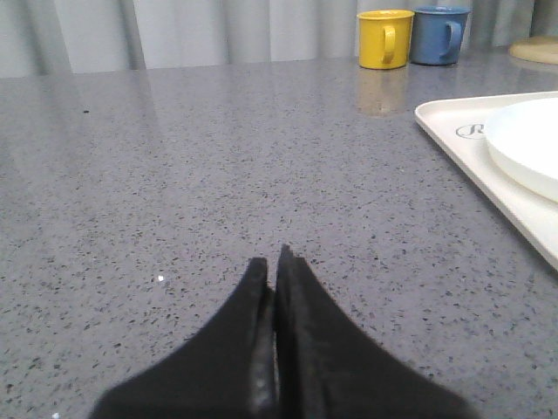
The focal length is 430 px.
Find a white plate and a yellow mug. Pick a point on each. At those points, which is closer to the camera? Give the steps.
White plate: pixel (520, 131), depth ≈ 35.3 cm
Yellow mug: pixel (384, 28), depth ≈ 56.2 cm
Depths: 35.3 < 56.2
Answer: white plate
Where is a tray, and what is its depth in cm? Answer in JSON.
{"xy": [454, 121], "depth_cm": 39.8}
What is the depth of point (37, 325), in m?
0.20
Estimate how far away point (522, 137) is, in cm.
34.8
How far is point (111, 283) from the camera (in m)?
0.22
